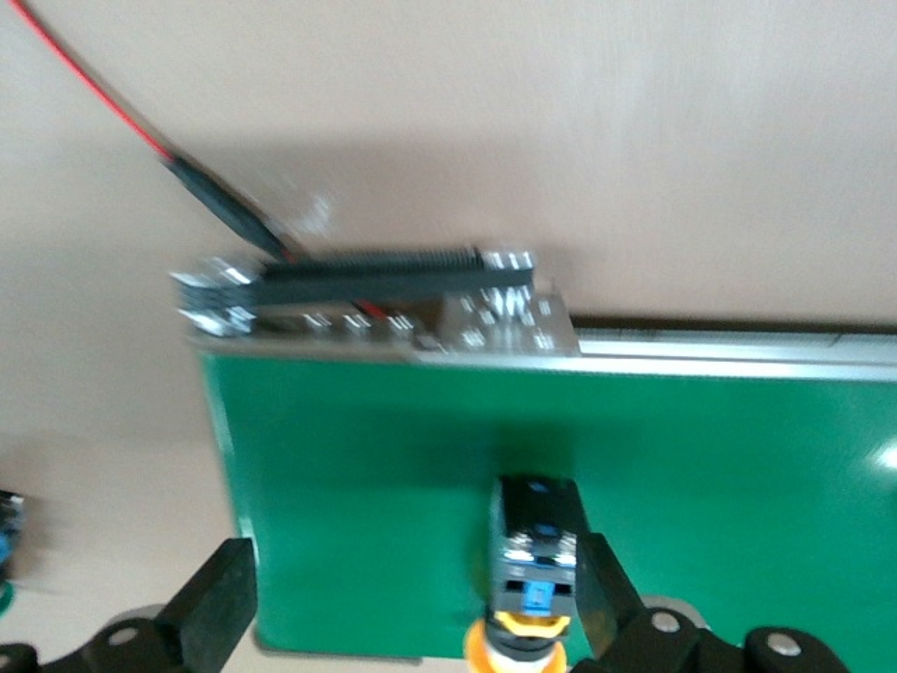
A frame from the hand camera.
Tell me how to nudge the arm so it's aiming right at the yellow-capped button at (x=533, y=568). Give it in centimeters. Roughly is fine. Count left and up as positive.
[-4, -1]
